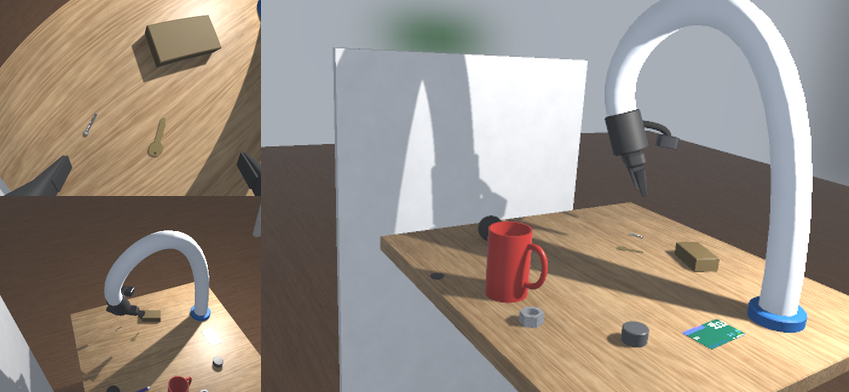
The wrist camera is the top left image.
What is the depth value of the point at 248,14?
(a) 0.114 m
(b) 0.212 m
b

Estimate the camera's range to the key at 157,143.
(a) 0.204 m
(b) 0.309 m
a

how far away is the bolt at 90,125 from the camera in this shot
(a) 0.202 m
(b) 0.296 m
a

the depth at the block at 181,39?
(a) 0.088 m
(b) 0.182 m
b

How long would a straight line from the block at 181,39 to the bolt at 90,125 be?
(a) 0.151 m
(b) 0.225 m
a

